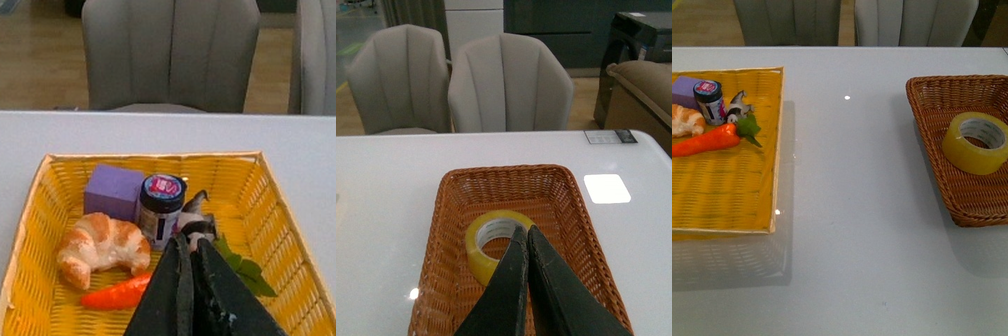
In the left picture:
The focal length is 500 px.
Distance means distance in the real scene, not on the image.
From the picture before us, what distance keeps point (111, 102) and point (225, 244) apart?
923mm

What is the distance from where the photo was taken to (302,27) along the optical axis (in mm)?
1123

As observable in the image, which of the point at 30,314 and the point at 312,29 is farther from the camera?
the point at 312,29

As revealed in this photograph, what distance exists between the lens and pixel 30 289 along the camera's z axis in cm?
46.4

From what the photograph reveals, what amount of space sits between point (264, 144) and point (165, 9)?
0.66 meters

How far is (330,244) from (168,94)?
928mm

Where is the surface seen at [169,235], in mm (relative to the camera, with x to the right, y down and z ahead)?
(1, 74, 552)

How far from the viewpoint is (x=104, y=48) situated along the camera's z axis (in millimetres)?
1302

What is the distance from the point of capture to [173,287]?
8.2 centimetres

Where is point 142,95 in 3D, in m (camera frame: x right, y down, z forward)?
(-0.074, -0.213, 1.452)

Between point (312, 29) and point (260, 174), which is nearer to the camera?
point (260, 174)

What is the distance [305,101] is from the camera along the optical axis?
114.1cm

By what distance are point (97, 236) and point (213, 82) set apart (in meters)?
0.95

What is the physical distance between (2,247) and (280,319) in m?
0.32

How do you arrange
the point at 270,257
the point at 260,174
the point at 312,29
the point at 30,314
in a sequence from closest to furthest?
the point at 30,314
the point at 270,257
the point at 260,174
the point at 312,29

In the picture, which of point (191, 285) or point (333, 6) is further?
point (333, 6)

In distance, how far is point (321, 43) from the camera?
1.15 meters

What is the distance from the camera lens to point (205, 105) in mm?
1438

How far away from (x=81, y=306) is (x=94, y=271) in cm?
4.7

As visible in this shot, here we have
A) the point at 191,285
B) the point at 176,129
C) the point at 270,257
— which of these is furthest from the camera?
the point at 176,129

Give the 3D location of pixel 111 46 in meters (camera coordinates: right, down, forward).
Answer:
(-0.150, -0.324, 1.314)

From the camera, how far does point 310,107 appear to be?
1.15 meters

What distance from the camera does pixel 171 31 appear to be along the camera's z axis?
134.9 cm
